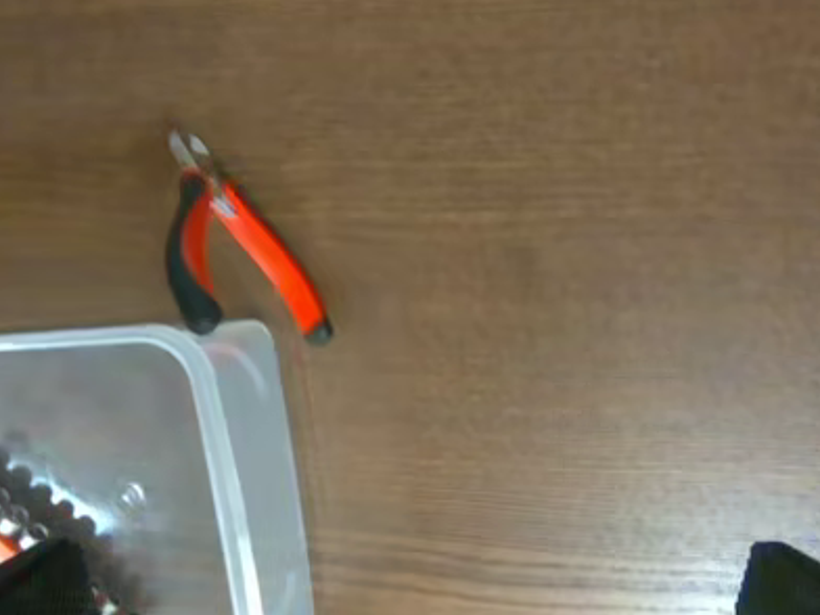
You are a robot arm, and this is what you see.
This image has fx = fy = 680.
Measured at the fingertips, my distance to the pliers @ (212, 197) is 24.1cm.
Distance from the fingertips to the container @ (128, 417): 27.0cm.
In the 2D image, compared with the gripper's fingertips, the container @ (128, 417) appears higher.
